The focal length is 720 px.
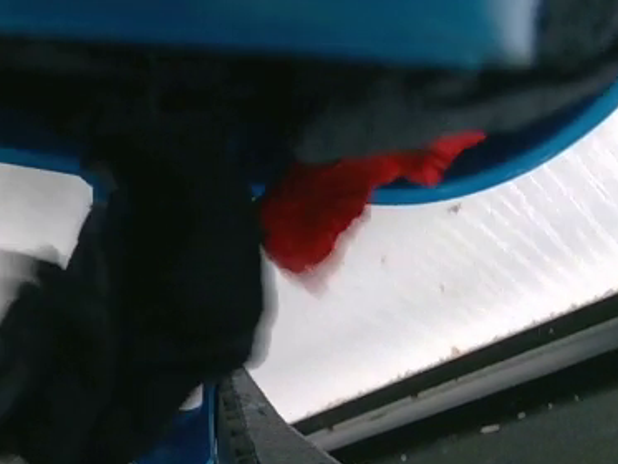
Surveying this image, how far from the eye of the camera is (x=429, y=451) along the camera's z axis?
0.225 m

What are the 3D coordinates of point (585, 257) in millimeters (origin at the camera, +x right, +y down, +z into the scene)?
(56, 6, 157)

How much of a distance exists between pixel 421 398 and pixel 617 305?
5.8 centimetres

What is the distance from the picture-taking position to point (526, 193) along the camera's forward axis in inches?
5.76

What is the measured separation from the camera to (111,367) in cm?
7.3

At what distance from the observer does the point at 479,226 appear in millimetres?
153

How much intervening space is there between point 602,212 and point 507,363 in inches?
2.27

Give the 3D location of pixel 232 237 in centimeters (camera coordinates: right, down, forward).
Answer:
(-0.9, 0.1, 8.7)

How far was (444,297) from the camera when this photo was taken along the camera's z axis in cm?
16.9

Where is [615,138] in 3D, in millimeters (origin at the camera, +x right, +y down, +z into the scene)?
(53, -16, 137)

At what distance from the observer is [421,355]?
0.606ft

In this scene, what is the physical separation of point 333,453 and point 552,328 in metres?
0.091

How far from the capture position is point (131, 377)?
0.076 m

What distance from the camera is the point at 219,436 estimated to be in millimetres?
117

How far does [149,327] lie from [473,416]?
155 millimetres

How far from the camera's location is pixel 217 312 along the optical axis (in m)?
0.084
